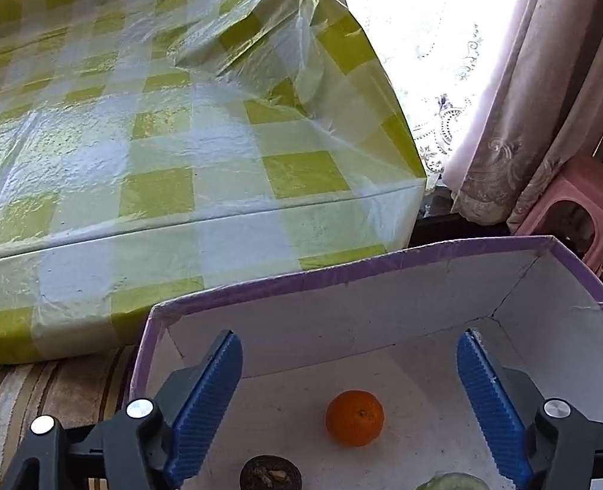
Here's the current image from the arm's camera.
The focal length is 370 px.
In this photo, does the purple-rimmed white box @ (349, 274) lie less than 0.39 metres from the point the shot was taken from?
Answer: Yes.
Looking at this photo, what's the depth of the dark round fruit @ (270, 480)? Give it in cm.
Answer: 19.8 centimetres.
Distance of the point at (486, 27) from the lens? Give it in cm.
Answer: 77.5 centimetres.
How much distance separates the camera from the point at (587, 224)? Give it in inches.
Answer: 41.1 inches.
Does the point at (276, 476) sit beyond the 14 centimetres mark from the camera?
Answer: Yes.
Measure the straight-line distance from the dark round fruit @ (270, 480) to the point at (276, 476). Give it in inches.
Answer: 0.2 inches.
